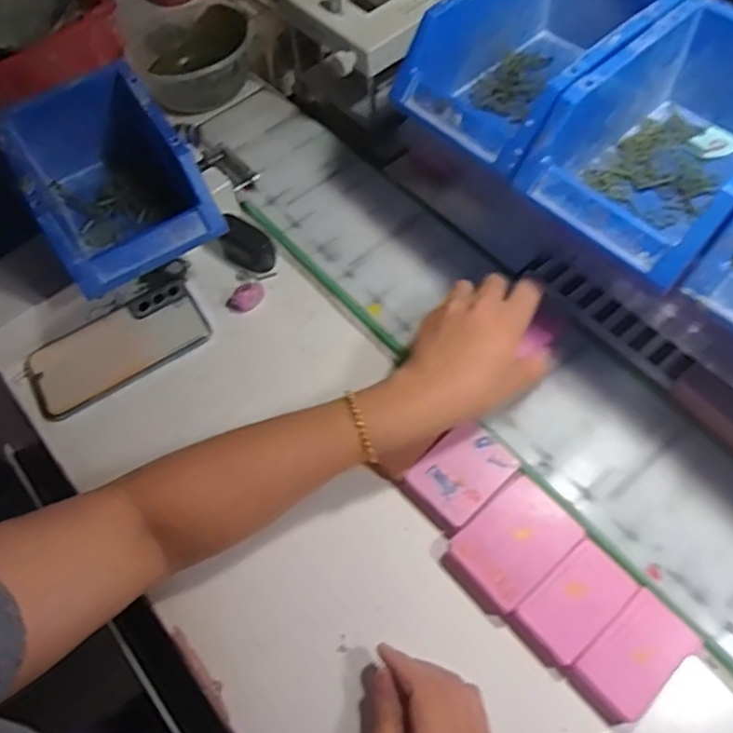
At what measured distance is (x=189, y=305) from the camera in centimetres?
55.4

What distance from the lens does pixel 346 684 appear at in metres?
0.412

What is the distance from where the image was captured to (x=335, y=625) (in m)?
0.429

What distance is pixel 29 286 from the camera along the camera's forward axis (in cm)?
53.5

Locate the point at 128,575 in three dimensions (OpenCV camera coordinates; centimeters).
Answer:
(-13.4, 11.7, 36.1)

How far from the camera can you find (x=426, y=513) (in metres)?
0.460

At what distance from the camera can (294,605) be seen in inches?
17.21

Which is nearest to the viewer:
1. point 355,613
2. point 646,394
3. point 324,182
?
point 355,613

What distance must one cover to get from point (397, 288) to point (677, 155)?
232mm

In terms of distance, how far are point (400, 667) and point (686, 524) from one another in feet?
0.719

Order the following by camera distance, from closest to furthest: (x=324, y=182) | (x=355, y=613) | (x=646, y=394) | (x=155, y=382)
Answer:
(x=355, y=613) < (x=646, y=394) < (x=155, y=382) < (x=324, y=182)

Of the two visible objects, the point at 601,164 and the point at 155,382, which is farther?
the point at 155,382

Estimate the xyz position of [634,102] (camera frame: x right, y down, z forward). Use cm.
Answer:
(18.5, -18.2, 44.3)

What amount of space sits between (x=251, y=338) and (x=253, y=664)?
0.255 metres

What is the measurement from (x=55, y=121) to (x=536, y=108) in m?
0.406

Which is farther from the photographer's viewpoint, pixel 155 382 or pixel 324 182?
pixel 324 182

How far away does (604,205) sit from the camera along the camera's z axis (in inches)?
15.58

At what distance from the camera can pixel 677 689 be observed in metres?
0.393

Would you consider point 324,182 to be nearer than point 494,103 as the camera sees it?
No

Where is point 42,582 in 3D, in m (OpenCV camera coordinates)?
(-0.156, 0.104, 0.308)

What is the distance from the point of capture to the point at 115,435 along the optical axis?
1.722ft

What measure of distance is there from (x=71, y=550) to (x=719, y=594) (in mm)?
394

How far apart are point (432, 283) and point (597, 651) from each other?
0.301 meters
